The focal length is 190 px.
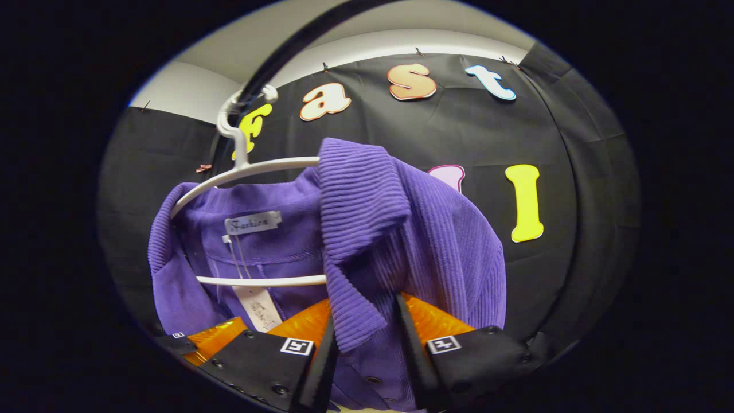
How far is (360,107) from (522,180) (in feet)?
2.193

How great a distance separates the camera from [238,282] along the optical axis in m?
0.111

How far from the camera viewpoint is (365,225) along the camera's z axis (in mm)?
92

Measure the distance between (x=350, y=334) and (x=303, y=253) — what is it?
6.7 cm

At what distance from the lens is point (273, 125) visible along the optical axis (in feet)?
2.265

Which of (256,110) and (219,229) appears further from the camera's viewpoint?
(256,110)

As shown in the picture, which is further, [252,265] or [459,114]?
[459,114]

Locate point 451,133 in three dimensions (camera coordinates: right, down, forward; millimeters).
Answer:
(282, -301, 527)

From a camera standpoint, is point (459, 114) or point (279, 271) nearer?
point (279, 271)

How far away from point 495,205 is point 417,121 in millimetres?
411

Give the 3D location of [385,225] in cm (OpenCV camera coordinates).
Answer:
(0.8, 0.8, 8.9)

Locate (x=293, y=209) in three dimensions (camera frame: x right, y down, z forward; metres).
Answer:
(-0.051, -0.001, 0.118)

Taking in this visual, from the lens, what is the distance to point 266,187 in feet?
0.423

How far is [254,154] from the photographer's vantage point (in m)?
0.702

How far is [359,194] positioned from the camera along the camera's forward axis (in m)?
0.096

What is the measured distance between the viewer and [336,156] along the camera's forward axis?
10.1 cm

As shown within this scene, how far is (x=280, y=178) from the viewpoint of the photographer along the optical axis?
659mm

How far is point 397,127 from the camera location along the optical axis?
57.1 cm

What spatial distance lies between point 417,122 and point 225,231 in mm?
643

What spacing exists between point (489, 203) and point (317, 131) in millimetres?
683

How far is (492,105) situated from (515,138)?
0.184 m

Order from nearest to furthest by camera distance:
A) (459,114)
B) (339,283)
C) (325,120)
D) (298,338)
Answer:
(298,338), (339,283), (459,114), (325,120)

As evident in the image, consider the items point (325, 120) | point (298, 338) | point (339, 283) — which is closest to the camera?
point (298, 338)
